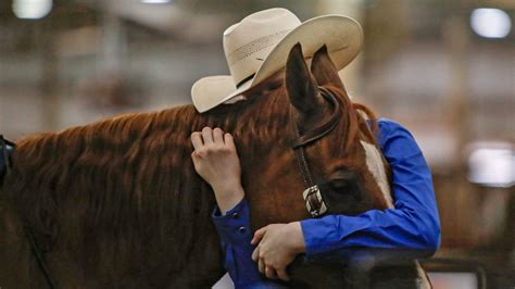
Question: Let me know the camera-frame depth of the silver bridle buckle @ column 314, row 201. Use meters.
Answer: I'd say 2.218 meters.

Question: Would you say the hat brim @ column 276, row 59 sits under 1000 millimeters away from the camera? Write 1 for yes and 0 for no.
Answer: 0

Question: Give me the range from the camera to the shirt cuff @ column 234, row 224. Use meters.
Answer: Depth: 2.249 meters.

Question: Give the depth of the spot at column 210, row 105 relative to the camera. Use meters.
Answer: 2.365 meters.

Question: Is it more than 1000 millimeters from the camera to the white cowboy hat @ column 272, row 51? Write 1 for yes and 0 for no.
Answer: 1

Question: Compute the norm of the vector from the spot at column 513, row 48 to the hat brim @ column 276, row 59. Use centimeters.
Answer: roughly 84.9 centimeters

